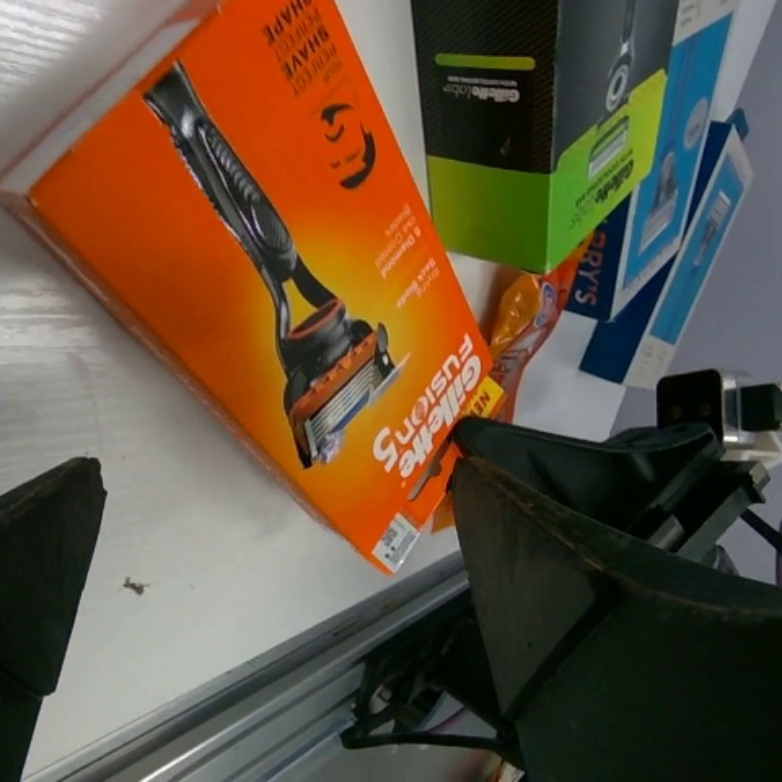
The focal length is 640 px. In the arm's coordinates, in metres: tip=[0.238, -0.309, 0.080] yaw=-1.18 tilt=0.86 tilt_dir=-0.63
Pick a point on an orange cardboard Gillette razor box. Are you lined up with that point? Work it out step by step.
Orange cardboard Gillette razor box: pixel (225, 191)
Spot straight below the gripper: (120, 379)
Offset right in the image ≈ 0.016 m
Offset up in the image ≈ 0.057 m
Image right, in the arm's axes = (cos(yaw), sin(yaw)) = (cos(-1.18), sin(-1.18)) = (0.381, -0.925)
Image up, in the arm's axes = (-sin(yaw), cos(yaw)) = (0.925, 0.381)
Move = offset right × image right + offset up × image up = 0.016 × (0.381, -0.925) + 0.057 × (0.925, 0.381) = (0.059, 0.007) m
New position = tip + move = (0.238, -0.309) + (0.059, 0.007) = (0.297, -0.302) m
Distance to move = √(0.059² + 0.007²) = 0.059 m
Lined up (within 0.02 m)? 0.059 ≥ 0.02, so no
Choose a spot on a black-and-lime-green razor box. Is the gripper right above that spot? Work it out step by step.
Black-and-lime-green razor box: pixel (541, 90)
Spot straight below the gripper: (120, 379)
Offset right in the image ≈ 0.135 m
Offset up in the image ≈ 0.078 m
Image right, in the arm's axes = (cos(yaw), sin(yaw)) = (cos(-1.18), sin(-1.18)) = (0.381, -0.925)
Image up, in the arm's axes = (-sin(yaw), cos(yaw)) = (0.925, 0.381)
Move = offset right × image right + offset up × image up = 0.135 × (0.381, -0.925) + 0.078 × (0.925, 0.381) = (0.124, -0.095) m
New position = tip + move = (0.238, -0.309) + (0.124, -0.095) = (0.362, -0.404) m
Distance to move = √(0.124² + (-0.095)²) = 0.156 m
Lined up (within 0.02 m)? 0.156 ≥ 0.02, so no
